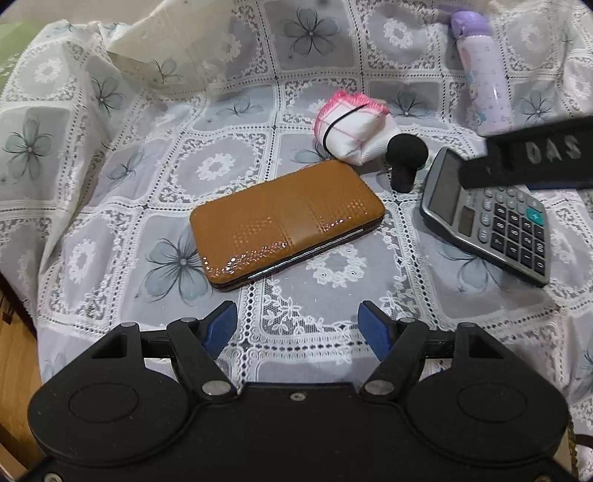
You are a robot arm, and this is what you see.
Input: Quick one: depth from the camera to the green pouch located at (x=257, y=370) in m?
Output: Green pouch not found.
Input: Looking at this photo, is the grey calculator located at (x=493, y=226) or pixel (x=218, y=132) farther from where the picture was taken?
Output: pixel (x=218, y=132)
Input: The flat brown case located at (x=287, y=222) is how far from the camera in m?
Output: 0.210
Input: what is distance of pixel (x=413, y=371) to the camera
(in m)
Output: 0.067
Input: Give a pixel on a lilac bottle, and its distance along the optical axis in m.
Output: (x=481, y=70), 0.259 meters
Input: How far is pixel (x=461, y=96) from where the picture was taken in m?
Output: 0.322
